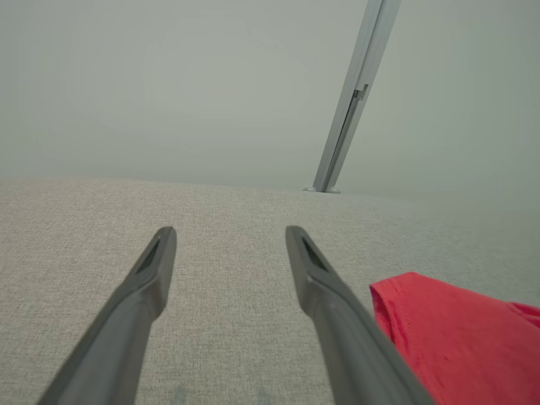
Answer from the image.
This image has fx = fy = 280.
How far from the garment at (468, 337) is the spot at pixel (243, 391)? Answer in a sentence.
That's roughly 5.4 in.
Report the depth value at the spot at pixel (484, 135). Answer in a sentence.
It's roughly 31.2 in from the lens.
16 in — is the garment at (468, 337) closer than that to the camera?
yes
